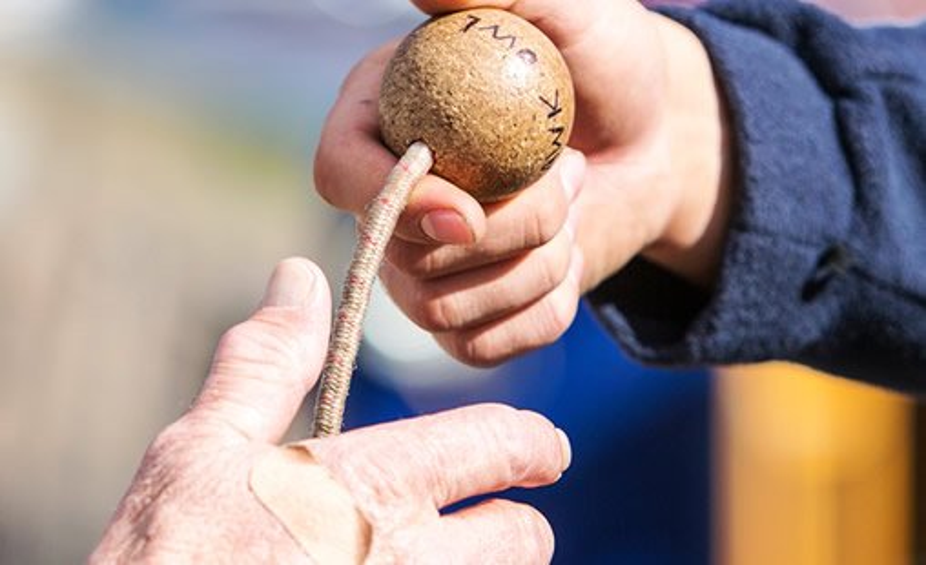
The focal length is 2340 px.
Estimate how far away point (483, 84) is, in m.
0.626
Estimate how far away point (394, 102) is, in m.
0.644
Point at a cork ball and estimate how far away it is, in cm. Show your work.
Position in the image: (480, 101)
Edge pixels: (396, 53), (564, 146)
Span in the image = √((564 - 396)² + (146 - 53)²) = 192 px
Physical span ≈ 5.2 cm
Distance from the camera = focal length × physical span / span in the image = 2340 × 5.2 / 192 = 63.4 cm
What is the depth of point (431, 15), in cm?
66.7
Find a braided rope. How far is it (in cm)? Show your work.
Position in the image: (365, 285)
Edge pixels: (314, 434), (416, 143)
Span in the image = √((416 - 314)² + (434 - 143)²) = 308 px
Physical span ≈ 7.9 cm
Distance from the camera = focal length × physical span / span in the image = 2340 × 7.9 / 308 = 60.0 cm
